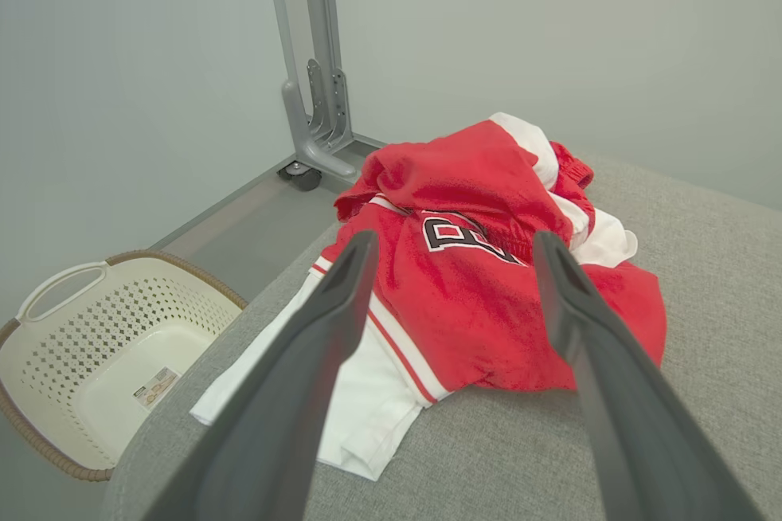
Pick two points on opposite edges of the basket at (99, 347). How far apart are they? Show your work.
Physical size: about 25.0 cm
Edges: (26, 440), (171, 256)
Size in pixels = sqrt((171 - 26)^2 + (440 - 256)^2) = 234 px
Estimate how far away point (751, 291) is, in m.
0.281
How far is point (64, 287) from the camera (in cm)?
47.6
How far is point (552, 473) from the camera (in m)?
0.195
